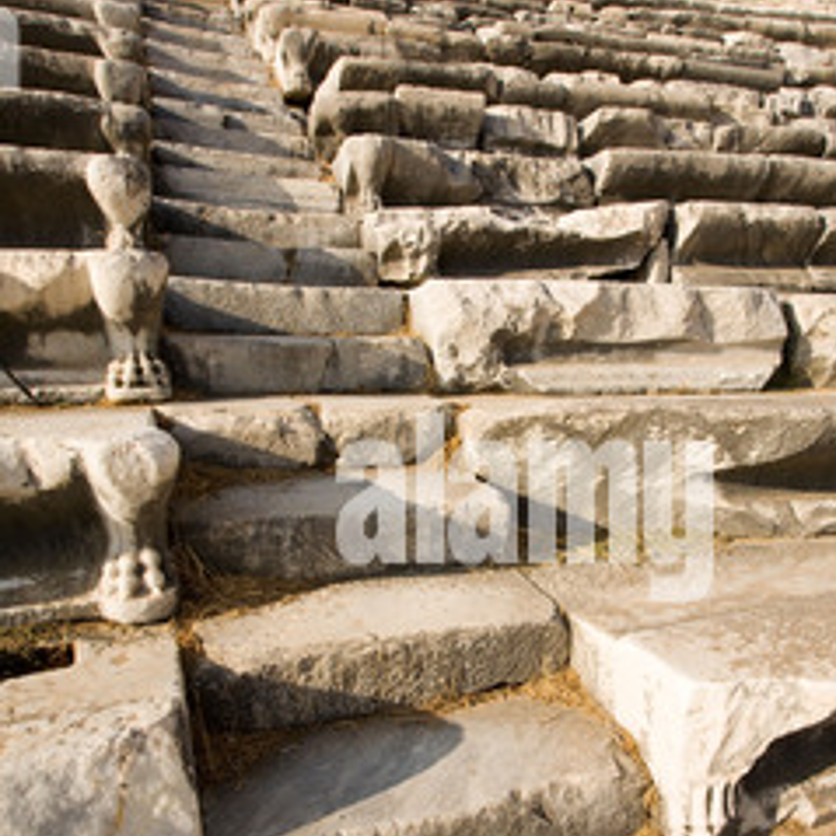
So how far away from us is the spot at column 400, row 358 in this picture?
2.35 m
Compute the depth of the weathered limestone block at column 596, row 330 in camera coordinates.
2.43 m
From the camera's point of view, which is nearer: the spot at column 57, row 271 or the spot at column 383, row 257?
The spot at column 57, row 271
From where this photo was taken, how far away is the spot at column 43, row 753?
1.11 m
Find the real distance, not the image one, between the weathered limestone block at column 596, row 330 and the spot at column 383, row 257.
0.73 m
Compute the norm of the vector from the spot at column 400, row 358 to the spot at column 57, row 271.
0.81 m
